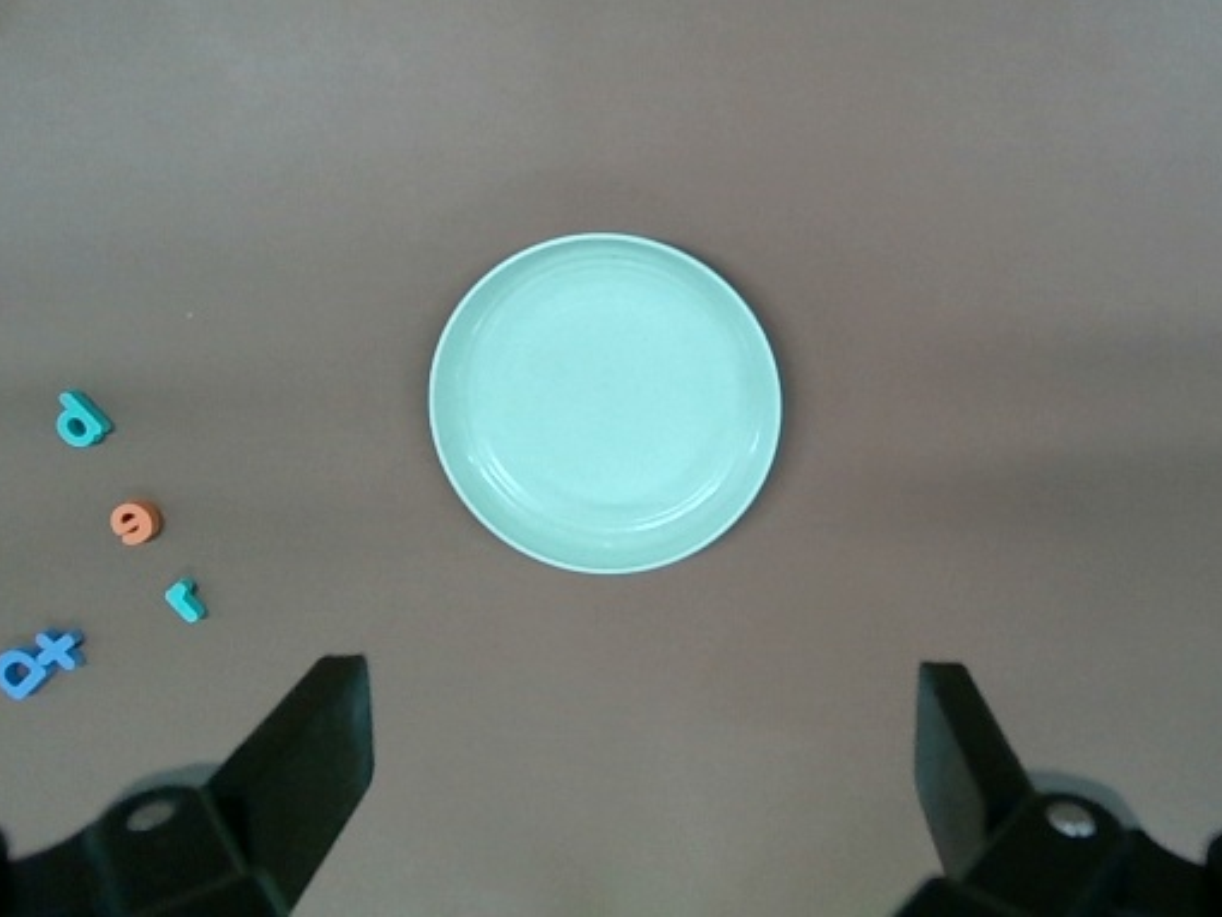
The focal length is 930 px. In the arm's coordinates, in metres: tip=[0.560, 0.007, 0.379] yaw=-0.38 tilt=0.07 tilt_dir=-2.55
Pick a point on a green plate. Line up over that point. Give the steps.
Green plate: at (603, 378)
Going straight down, the gripper lands at: (712, 339)
Offset right in the picture ≈ -0.064 m
Offset up in the picture ≈ -0.023 m
Picture right, in the arm's axes = (cos(yaw), sin(yaw)) = (cos(-0.38), sin(-0.38)) = (0.929, -0.371)
Picture up, in the arm's axes = (-sin(yaw), cos(yaw)) = (0.371, 0.929)
Move = offset right · picture right + offset up · picture up = -0.064 · (0.929, -0.371) + (-0.023) · (0.371, 0.929) = (-0.068, 0.002) m
New position = tip + move = (0.560, 0.007) + (-0.068, 0.002) = (0.492, 0.009) m
Length of the move = √((-0.068)² + 0.002²) = 0.068 m
Lined up to begin with (within 0.02 m)? 0.068 ≥ 0.02, so no
